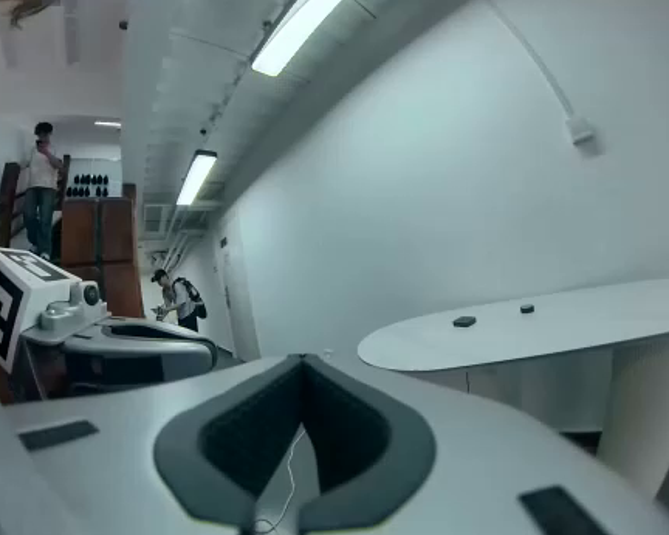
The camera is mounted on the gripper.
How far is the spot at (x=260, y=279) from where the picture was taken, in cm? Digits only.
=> 269.5
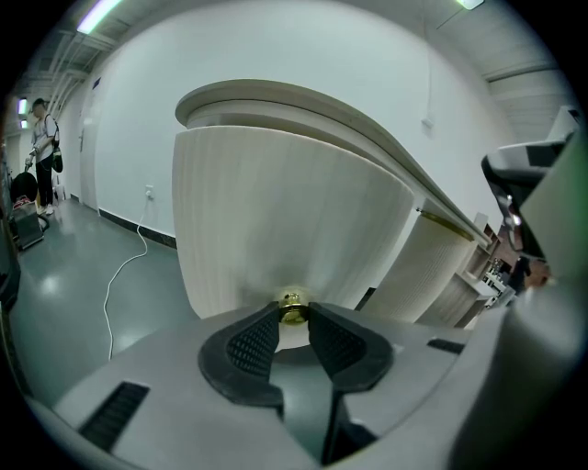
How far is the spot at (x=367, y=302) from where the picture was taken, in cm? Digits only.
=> 79.2
